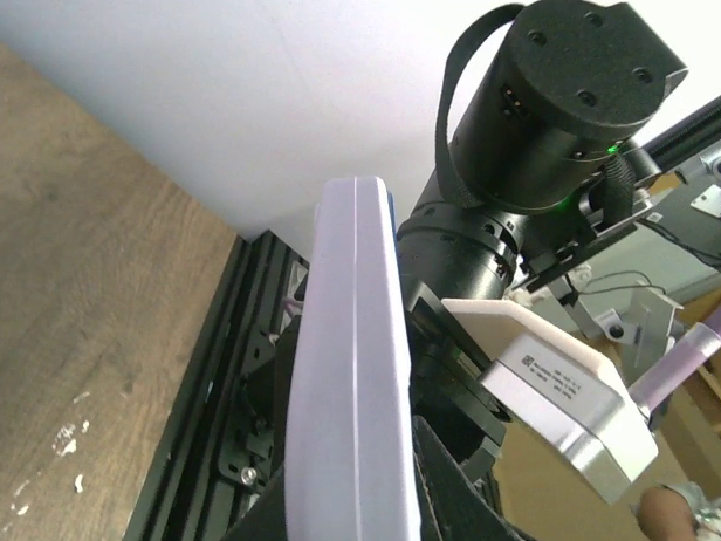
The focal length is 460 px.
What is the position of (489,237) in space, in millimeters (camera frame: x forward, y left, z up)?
(208, -59, 15)

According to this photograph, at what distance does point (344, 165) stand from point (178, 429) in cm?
41.9

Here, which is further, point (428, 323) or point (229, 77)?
point (229, 77)

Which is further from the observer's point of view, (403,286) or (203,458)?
(203,458)

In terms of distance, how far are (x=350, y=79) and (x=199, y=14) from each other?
19.8 centimetres

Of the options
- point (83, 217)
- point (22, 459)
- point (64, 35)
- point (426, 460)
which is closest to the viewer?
point (426, 460)

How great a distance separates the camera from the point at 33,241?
1.360ft

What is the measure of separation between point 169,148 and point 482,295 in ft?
1.926

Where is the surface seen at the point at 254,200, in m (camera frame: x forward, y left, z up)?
(0.705, 0.162, 0.106)

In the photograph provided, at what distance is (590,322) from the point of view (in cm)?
80.4

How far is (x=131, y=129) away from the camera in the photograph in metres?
0.635

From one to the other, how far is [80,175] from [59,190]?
0.042 meters

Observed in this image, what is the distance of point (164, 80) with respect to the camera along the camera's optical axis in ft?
1.971

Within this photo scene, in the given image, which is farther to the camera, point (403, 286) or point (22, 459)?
point (22, 459)

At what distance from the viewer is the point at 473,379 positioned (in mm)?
179

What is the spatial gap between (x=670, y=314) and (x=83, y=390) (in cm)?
67.6

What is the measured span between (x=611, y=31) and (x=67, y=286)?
1.476ft

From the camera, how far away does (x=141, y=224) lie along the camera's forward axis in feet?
1.751

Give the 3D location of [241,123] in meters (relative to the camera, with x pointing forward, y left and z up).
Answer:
(0.636, 0.164, 0.203)

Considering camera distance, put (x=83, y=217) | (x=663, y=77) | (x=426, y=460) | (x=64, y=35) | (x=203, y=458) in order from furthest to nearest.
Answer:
(x=64, y=35) → (x=83, y=217) → (x=203, y=458) → (x=663, y=77) → (x=426, y=460)

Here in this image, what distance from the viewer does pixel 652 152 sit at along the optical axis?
0.653 m

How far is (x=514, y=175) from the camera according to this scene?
0.174 meters

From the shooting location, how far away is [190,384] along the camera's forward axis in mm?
462
